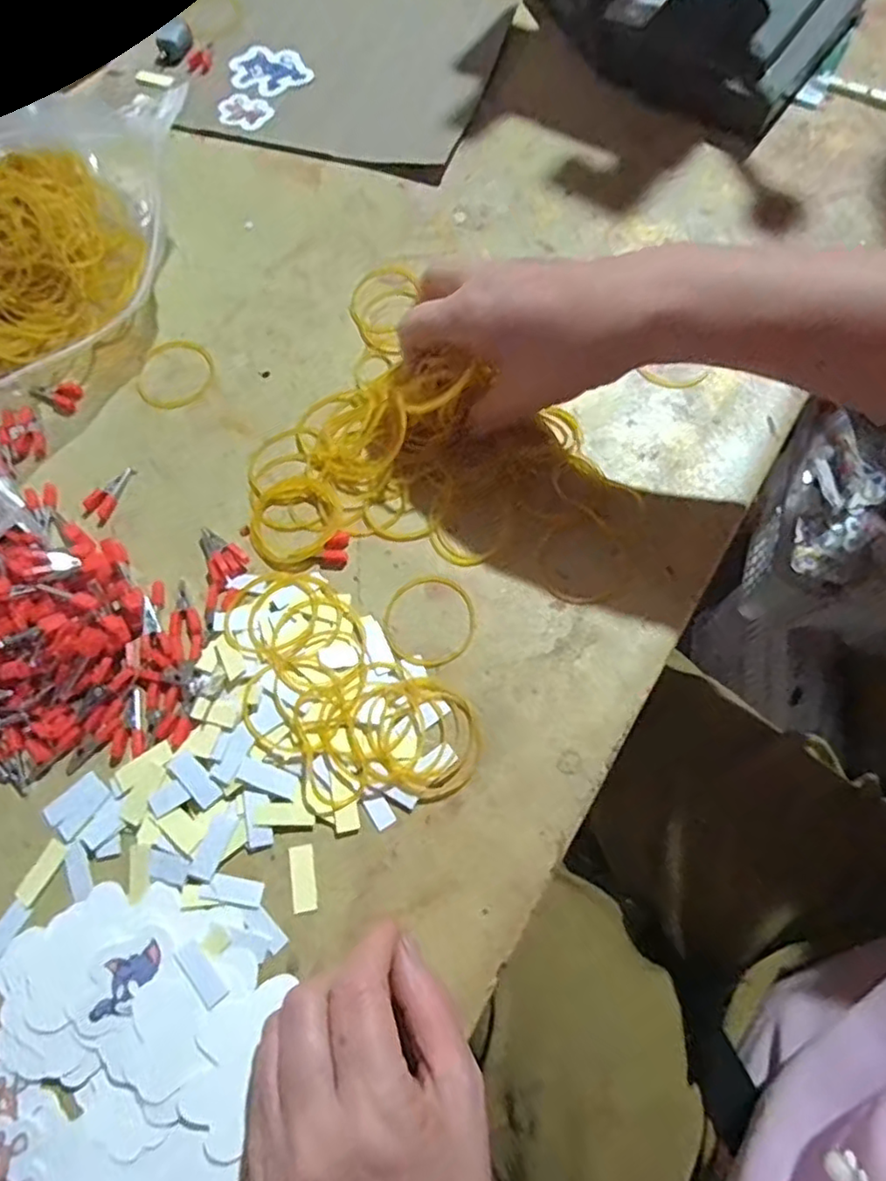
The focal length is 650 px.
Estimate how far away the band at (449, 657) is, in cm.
34.4
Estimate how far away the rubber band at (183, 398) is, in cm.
39.5
